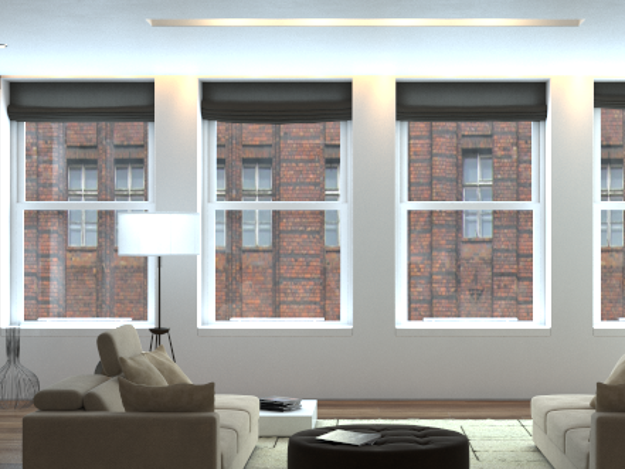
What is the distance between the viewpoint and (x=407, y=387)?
1165cm

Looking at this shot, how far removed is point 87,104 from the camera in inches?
475

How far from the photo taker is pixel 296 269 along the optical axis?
12041 millimetres

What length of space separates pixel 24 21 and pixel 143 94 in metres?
3.31

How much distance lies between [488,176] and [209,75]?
2.81 metres

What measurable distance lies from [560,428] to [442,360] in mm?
4088

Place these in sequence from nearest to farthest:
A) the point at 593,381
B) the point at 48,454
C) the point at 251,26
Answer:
the point at 48,454 < the point at 251,26 < the point at 593,381

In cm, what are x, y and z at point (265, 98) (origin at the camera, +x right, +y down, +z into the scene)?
(-44, -130, 1201)

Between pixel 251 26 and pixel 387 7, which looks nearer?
pixel 387 7

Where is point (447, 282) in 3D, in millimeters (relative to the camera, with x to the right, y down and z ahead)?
(1290, 461, 11977)

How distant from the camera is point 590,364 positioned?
38.0ft

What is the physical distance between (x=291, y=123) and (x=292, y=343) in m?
2.11

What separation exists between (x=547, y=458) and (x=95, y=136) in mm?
5910

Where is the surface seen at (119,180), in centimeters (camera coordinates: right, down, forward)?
(-184, -52, 1215)

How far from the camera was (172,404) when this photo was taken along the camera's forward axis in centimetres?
660

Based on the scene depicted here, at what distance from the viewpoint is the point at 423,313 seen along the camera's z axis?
1198 cm

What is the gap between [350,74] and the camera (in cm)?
1142

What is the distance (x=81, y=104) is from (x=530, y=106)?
4.27m

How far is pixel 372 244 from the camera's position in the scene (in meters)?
11.7

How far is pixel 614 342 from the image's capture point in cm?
1158

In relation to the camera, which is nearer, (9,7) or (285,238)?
(9,7)

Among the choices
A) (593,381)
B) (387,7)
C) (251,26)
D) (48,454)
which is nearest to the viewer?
(48,454)

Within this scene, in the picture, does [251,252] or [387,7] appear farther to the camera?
[251,252]
